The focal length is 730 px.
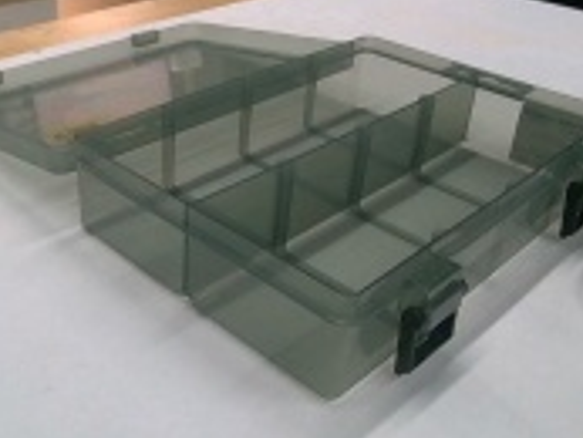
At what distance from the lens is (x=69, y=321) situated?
0.245 meters

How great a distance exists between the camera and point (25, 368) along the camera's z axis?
0.225 meters

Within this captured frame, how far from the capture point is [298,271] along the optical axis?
214 mm

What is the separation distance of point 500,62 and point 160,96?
228mm

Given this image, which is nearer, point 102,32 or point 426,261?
point 426,261

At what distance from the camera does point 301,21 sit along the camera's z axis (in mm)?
539

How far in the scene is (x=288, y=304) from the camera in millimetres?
224

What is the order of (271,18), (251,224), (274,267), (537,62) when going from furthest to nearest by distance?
(271,18)
(537,62)
(251,224)
(274,267)

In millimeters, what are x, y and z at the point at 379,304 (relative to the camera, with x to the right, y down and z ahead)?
(23, 24, 215)

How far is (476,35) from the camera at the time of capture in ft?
1.764

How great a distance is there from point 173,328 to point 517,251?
142mm

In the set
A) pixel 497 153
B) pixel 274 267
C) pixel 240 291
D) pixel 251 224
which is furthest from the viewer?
pixel 497 153

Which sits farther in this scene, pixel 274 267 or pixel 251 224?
pixel 251 224

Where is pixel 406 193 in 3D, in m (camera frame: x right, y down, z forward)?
(0.050, -0.012, 0.340)

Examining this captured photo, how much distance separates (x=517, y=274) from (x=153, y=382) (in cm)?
14.8

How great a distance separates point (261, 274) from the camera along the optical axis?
0.217 meters

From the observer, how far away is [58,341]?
0.236 m

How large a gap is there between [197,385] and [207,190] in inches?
4.59

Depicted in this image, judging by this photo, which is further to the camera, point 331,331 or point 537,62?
point 537,62

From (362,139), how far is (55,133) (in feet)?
0.510

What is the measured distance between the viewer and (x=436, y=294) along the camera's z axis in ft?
0.762

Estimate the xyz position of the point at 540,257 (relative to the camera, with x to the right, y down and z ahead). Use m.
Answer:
(0.096, 0.014, 0.310)

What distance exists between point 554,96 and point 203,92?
0.532 feet
